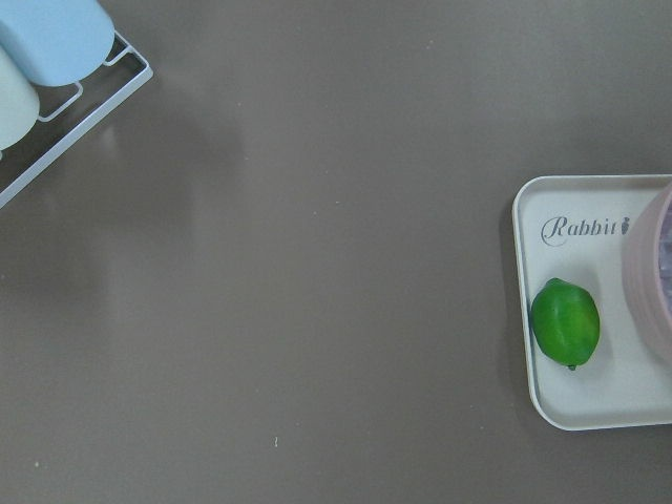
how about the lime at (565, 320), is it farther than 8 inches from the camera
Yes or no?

Yes

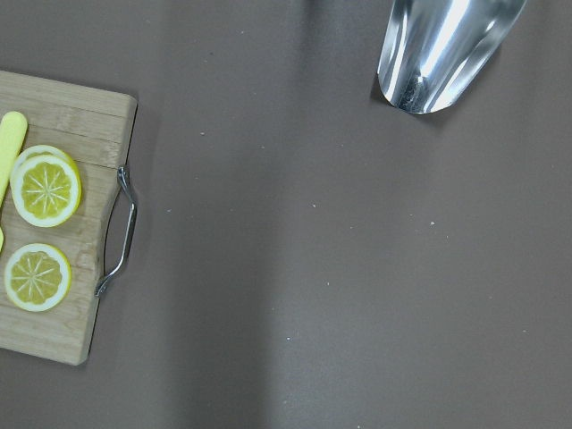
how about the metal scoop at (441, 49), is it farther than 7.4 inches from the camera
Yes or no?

Yes

